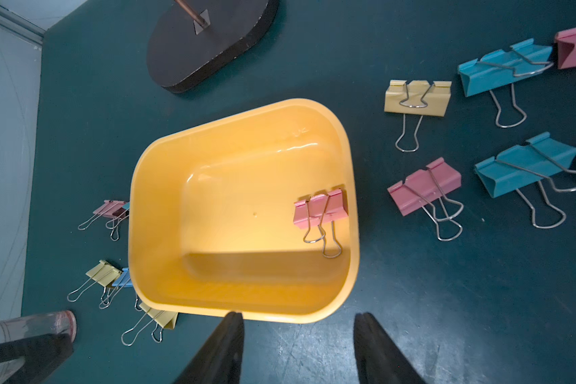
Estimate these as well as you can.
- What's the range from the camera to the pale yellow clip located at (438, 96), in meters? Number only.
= 0.196
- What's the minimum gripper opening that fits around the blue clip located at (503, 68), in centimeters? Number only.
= 2.9
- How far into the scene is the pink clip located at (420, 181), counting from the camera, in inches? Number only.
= 7.9
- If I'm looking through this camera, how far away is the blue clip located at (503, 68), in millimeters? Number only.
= 179
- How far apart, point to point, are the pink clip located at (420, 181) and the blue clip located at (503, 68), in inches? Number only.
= 4.0
